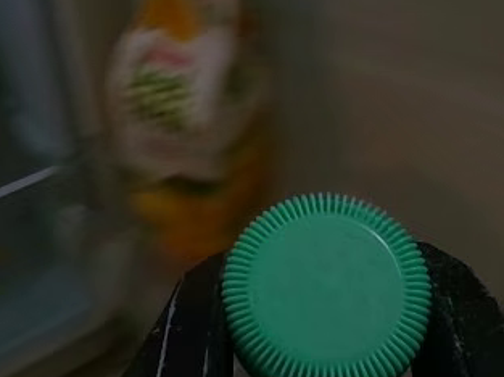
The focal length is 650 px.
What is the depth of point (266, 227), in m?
0.09
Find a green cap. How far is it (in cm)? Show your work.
Pixel: (324, 298)
Endpoints: (223, 301), (429, 301)
Apparent size = 429 - 223 = 206 px
True size: about 2.8 cm
Depth = focal length * true size / apparent size = 650 * 2.8 / 206 = 8.8 cm
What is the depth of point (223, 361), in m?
0.08
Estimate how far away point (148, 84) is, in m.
0.34
